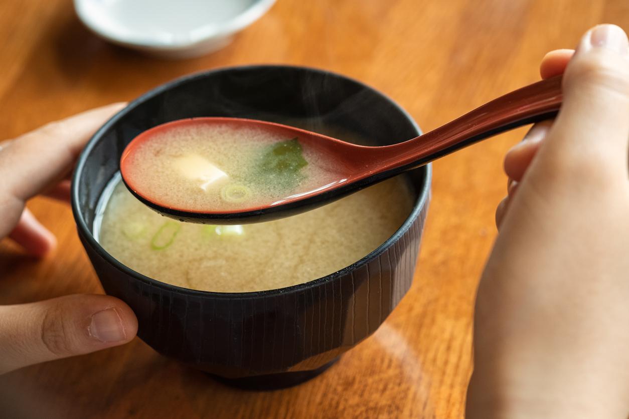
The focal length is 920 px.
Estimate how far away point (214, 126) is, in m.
0.348
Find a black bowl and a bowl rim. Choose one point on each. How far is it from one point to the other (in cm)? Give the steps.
Black bowl: pixel (273, 314), depth ≈ 27.4 cm
Bowl rim: pixel (237, 295), depth ≈ 27.0 cm
Difference in the image plane ≈ 1.2 cm
Depth difference = 27.4 − 27.0 = 0.4 cm
Distance = √(difference in the image plane² + depth difference²) = √(1.2² + 0.4²) = 1.3 cm
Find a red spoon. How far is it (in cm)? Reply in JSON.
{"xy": [362, 158], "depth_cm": 30.5}
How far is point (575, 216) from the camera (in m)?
0.231
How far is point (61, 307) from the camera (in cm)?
30.7
